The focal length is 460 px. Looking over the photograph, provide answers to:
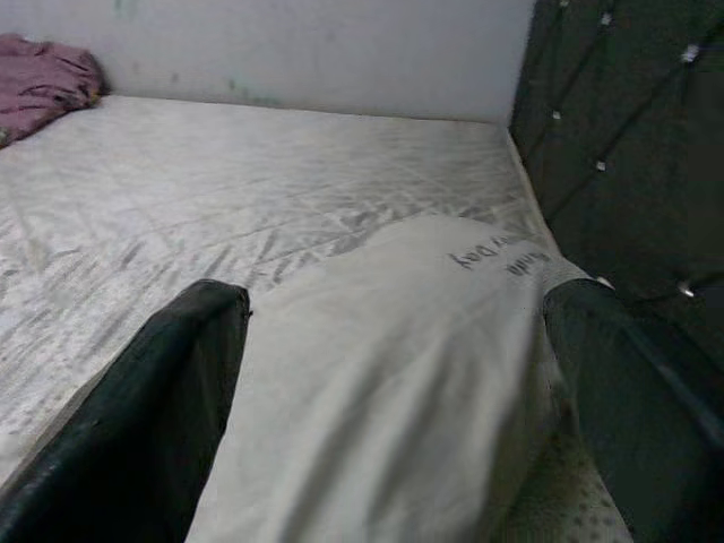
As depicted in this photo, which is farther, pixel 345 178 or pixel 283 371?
pixel 345 178

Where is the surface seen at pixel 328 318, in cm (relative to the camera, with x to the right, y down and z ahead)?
(-2.9, 4.5, 40.9)

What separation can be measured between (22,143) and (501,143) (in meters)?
1.169

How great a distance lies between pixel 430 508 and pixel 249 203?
712mm

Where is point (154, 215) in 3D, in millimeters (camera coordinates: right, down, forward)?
(-382, -96, 853)

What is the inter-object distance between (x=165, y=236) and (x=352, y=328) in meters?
0.531

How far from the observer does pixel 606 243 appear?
603mm

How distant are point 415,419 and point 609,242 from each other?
0.407m

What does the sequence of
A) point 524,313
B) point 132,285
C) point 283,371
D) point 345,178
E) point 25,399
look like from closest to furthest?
point 283,371, point 524,313, point 25,399, point 132,285, point 345,178

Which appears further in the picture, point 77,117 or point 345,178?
point 77,117

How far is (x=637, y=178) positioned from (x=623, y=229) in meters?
0.062

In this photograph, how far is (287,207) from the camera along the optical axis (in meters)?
0.889

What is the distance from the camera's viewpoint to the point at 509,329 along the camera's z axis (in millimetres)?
422

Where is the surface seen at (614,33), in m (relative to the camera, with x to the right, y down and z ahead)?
(0.353, -0.327, 0.644)

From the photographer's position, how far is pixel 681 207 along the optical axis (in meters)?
0.452

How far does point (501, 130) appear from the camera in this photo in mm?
1231

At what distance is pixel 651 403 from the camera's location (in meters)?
0.068

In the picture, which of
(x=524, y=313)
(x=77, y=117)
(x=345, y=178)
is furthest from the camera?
(x=77, y=117)

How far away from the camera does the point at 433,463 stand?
32.4 cm

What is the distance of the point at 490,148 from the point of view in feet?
3.720

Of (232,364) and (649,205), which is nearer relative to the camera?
(232,364)

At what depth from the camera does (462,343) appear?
0.396 m

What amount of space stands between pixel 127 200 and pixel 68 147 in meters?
0.344
